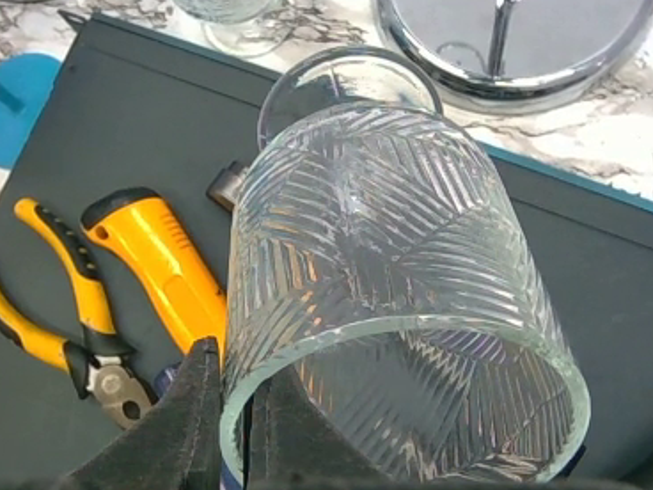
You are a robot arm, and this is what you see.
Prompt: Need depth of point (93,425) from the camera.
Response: 32.0 cm

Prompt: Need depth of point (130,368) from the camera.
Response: 32.1 cm

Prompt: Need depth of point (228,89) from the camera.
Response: 35.1 cm

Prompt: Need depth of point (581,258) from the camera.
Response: 31.2 cm

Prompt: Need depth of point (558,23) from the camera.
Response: 36.3 cm

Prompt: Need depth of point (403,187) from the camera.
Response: 13.1 cm

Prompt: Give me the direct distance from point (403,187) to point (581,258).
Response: 20.5 cm

